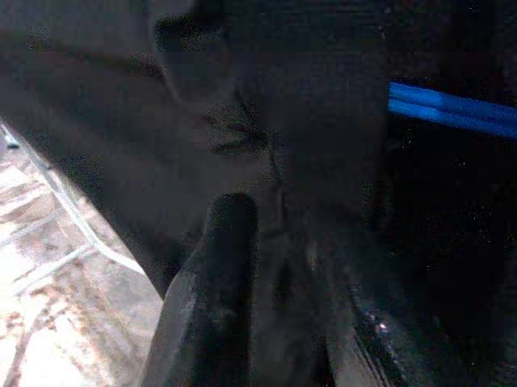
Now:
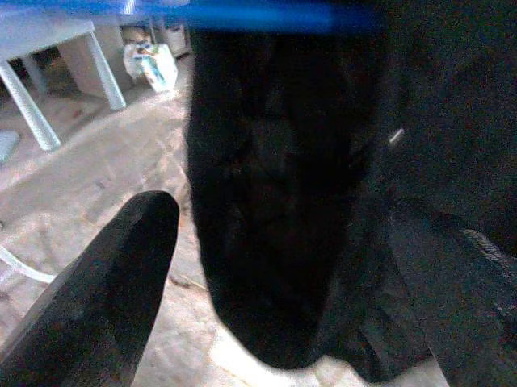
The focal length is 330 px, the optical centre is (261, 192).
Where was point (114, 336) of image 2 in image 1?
on the gripper
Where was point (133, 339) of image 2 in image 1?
on the gripper
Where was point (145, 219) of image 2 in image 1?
on the gripper
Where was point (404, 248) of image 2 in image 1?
on the gripper
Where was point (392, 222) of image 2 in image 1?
on the gripper
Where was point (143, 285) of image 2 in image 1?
on the gripper
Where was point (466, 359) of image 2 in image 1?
on the gripper
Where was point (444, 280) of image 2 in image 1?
on the gripper
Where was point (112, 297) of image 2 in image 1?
on the gripper
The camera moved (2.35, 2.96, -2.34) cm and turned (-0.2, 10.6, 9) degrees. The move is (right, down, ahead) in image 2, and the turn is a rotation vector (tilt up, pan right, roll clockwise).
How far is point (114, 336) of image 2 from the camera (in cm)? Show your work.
In image 1: it moves with the camera, so can't triangulate
Estimated depth ≈ 6.3 cm
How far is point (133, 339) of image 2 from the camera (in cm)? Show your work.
In image 1: it moves with the camera, so can't triangulate
Estimated depth ≈ 7.0 cm
